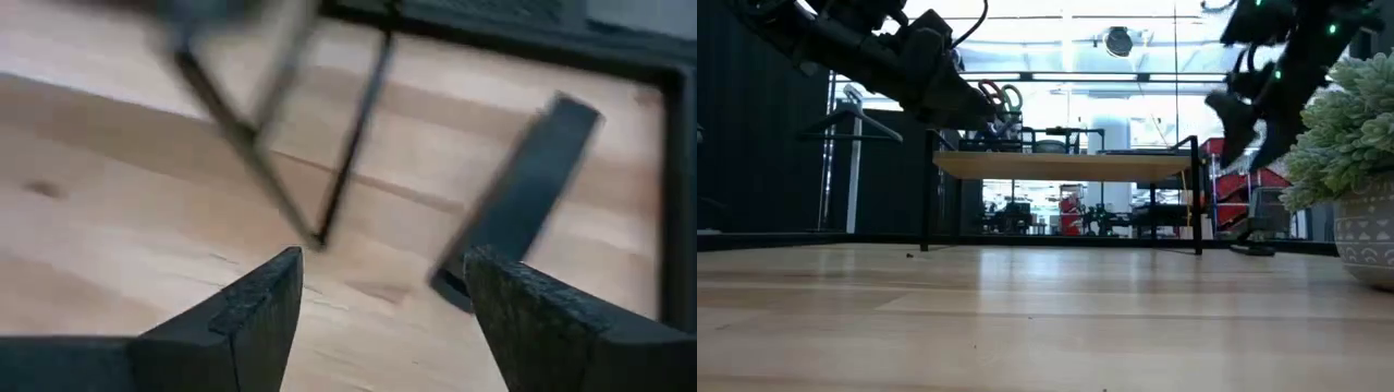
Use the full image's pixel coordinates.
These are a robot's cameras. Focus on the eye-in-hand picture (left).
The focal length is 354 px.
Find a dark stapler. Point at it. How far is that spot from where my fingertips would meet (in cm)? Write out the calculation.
Where the fingertips would meet: pixel (384, 257), depth ≈ 10.9 cm
Dark stapler: pixel (522, 196), depth ≈ 19.3 cm
Ahead = object depth − fingertip depth = 19.3 − 10.9 = 8.4 cm
Right of the fingertips ≈ 8.4 cm
Down from the fingertips ≈ -1.9 cm
Distance = √(ahead² + right² + down²) = √(8.4² + 8.4² + (-1.9)²) = 12.0 cm
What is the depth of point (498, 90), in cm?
27.9
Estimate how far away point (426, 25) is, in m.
0.29
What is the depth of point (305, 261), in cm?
23.7
